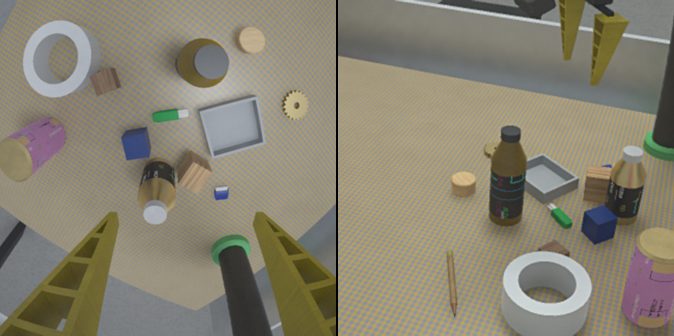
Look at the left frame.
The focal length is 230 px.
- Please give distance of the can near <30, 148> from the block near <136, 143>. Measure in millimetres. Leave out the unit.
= 154
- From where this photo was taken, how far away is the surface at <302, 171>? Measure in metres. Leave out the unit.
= 0.393
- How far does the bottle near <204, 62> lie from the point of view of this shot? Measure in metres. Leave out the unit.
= 0.173
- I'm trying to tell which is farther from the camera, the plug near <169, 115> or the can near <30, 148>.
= plug
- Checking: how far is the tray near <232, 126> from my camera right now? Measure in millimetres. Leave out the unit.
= 355
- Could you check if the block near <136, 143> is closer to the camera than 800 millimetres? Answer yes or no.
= Yes
